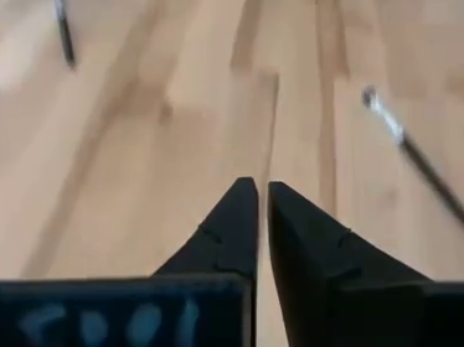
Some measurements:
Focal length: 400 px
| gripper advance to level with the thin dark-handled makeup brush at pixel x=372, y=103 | 7.9 inches |
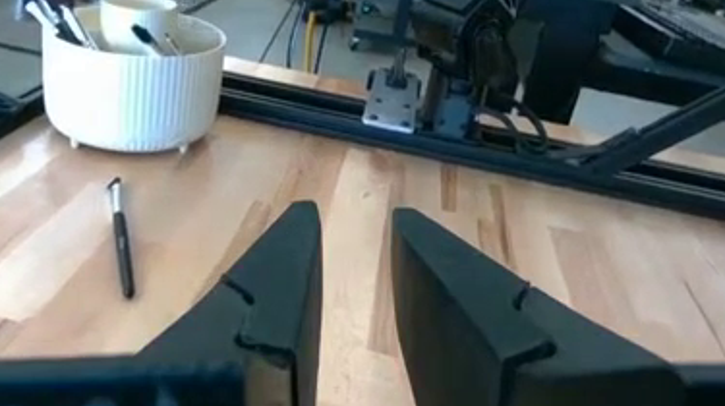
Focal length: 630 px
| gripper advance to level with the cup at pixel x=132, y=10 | 15.5 inches |
